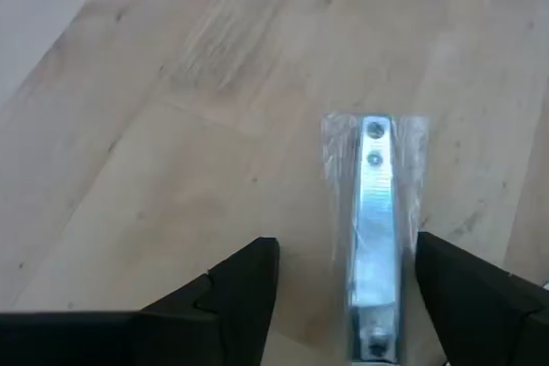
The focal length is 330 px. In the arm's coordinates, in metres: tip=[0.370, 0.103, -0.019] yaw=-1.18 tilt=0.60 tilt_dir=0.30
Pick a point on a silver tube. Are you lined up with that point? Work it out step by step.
Silver tube: pixel (373, 234)
Going straight down, the gripper lands at: (344, 243)
Error right in the image ~ 0.007 m
Error up in the image ~ 0.001 m
Image right, in the arm's axes = (cos(yaw), sin(yaw)) = (cos(-1.18), sin(-1.18)) = (0.381, -0.925)
Image up, in the arm's axes = (-sin(yaw), cos(yaw)) = (0.925, 0.381)
Move = error right * image right + error up * image up = 0.007 * (0.381, -0.925) + 0.001 * (0.925, 0.381) = (0.004, -0.006) m
Target = tip + move = (0.370, 0.103) + (0.004, -0.006) = (0.374, 0.097) m
Distance to move = sqrt(0.004**2 + (-0.006)**2) = 0.007 m
Lined up (within 0.02 m)? 0.007 < 0.02, so yes
